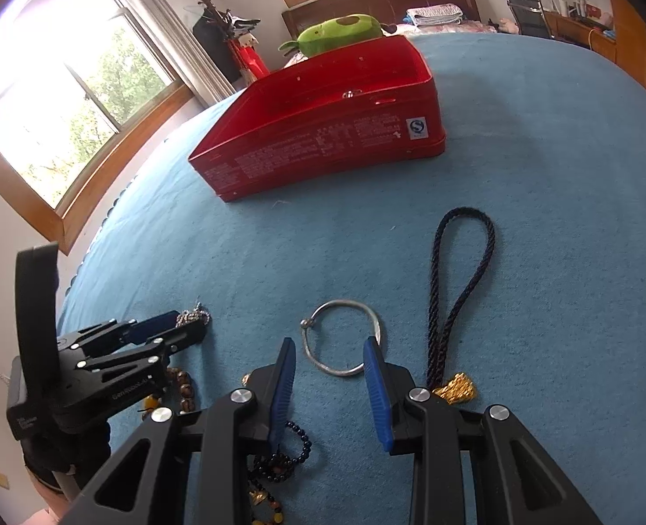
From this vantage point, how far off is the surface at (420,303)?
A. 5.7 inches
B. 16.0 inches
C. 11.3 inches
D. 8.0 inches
A
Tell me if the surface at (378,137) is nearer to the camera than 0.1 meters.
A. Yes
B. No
B
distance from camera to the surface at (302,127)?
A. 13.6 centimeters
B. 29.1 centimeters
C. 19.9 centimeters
C
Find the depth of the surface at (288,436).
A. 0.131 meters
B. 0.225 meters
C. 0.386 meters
A
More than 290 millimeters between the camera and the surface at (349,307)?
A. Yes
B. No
B
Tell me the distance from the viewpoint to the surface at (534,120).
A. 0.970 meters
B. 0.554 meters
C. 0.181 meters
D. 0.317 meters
C
